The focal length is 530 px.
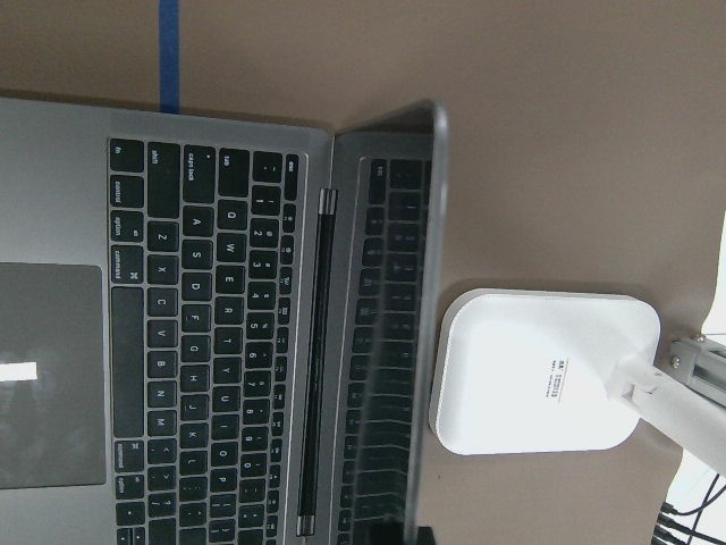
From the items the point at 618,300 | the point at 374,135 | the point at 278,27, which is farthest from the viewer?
the point at 618,300

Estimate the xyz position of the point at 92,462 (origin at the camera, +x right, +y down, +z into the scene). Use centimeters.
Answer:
(-16.6, 11.5, 32.2)

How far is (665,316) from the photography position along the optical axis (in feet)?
1.334

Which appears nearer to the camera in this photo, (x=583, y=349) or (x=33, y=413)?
(x=33, y=413)

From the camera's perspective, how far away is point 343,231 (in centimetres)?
31.0

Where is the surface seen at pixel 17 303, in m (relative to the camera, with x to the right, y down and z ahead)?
(-0.192, 0.016, 0.292)

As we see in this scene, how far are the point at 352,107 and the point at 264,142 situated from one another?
0.056 meters

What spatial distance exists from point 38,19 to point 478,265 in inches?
11.34

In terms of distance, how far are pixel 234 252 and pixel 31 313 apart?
11.7 centimetres

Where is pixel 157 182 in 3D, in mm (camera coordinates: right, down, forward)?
(-115, -52, 295)

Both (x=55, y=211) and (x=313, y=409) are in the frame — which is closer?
(x=55, y=211)

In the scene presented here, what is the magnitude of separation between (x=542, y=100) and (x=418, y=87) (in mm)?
86

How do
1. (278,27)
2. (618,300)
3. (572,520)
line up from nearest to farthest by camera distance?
1. (278,27)
2. (618,300)
3. (572,520)

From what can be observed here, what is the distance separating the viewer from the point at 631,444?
42.8cm

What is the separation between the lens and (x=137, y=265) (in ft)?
0.991

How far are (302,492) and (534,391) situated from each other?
17.7cm

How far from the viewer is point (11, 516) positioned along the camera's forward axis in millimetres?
317

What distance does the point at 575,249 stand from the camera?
0.374 meters

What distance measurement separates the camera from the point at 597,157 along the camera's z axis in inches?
14.21

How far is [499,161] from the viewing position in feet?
1.130

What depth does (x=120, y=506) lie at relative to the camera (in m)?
0.332

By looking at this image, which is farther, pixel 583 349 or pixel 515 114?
pixel 583 349

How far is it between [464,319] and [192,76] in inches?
8.73
